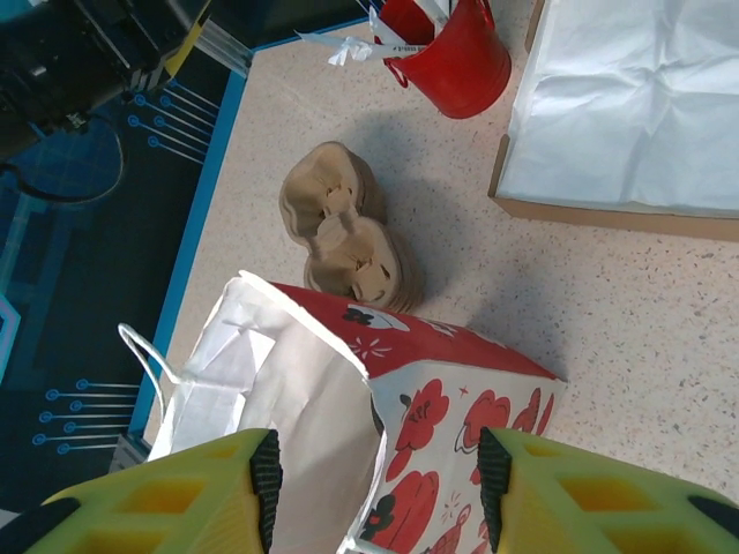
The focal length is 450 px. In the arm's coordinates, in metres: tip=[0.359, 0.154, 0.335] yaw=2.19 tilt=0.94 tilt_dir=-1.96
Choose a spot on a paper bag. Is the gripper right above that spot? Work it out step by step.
Paper bag: pixel (462, 428)
Spot straight below the gripper: (629, 425)
Error right in the picture ≈ -0.060 m
Error up in the picture ≈ 0.001 m
Picture right, in the arm's axes = (cos(yaw), sin(yaw)) = (cos(2.19), sin(2.19)) = (-0.580, 0.814)
Picture up, in the arm's axes = (-sin(yaw), cos(yaw)) = (-0.814, -0.580)
Move = error right * picture right + error up * picture up = -0.060 * (-0.580, 0.814) + 0.001 * (-0.814, -0.580) = (0.034, -0.049) m
Goal = tip + move = (0.359, 0.154) + (0.034, -0.049) = (0.393, 0.105) m
Distance to move = sqrt(0.034^2 + (-0.049)^2) = 0.060 m
Lined up (within 0.02 m)? 0.060 >= 0.02, so no
